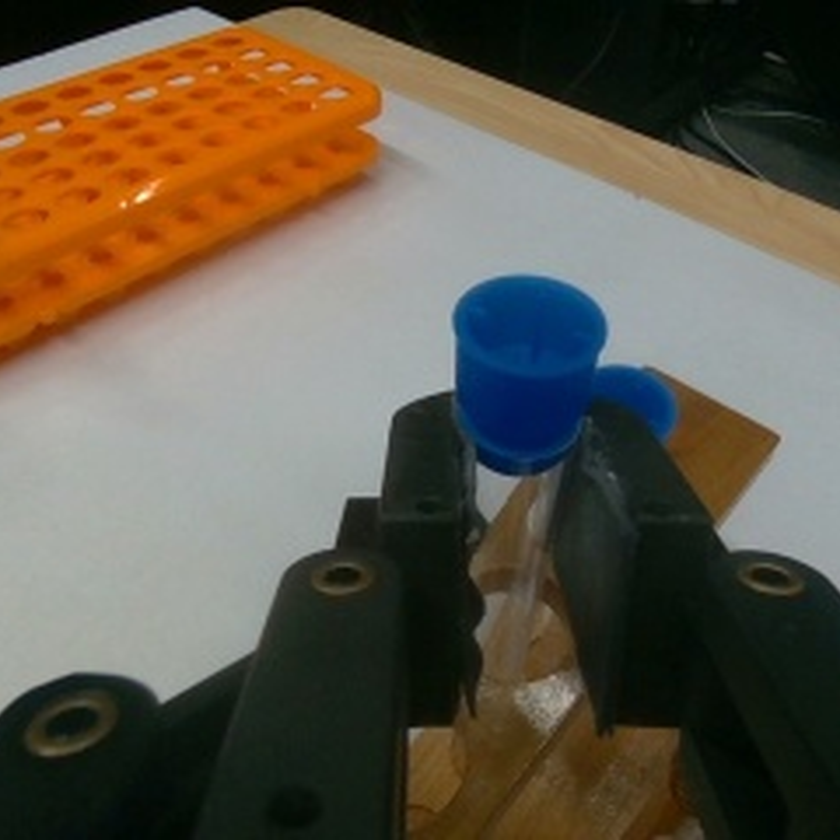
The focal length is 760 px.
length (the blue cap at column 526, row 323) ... 0.021m
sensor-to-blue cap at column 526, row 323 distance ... 0.082m
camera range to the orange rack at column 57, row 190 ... 0.308m
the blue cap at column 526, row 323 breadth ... 0.014m
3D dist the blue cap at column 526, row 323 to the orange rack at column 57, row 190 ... 0.292m
